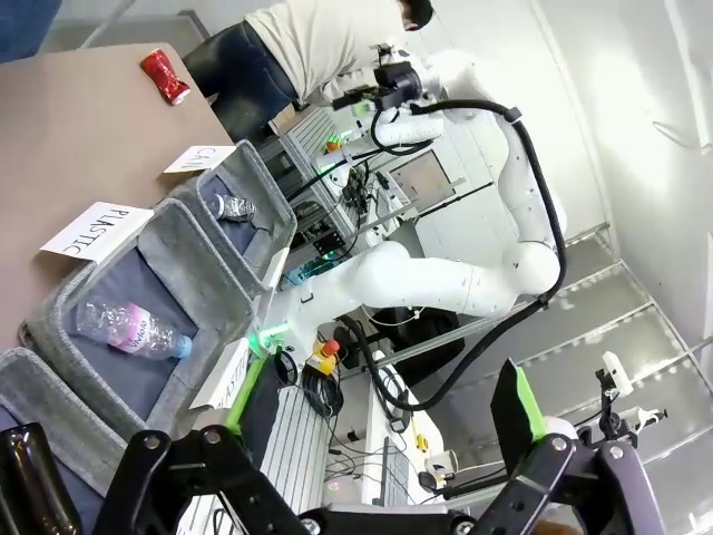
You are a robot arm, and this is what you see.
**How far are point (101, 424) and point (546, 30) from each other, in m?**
approx. 2.808 m

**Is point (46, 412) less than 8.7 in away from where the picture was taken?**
no

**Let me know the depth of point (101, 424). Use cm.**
approx. 29.7 cm

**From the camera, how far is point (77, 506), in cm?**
approx. 29.5 cm

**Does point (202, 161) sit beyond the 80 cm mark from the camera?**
no

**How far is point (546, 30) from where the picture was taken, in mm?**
approx. 1998 mm

